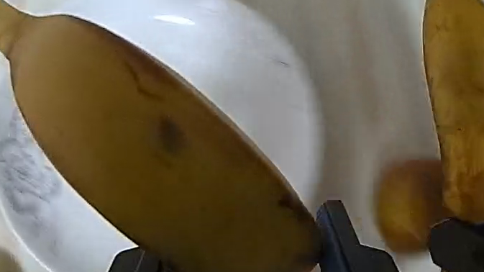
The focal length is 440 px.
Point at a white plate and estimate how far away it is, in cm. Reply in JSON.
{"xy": [193, 27], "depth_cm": 31.0}
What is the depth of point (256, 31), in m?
0.302
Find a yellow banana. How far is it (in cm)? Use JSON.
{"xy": [137, 141], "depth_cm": 7.8}
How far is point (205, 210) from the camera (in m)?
0.084
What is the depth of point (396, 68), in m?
0.333
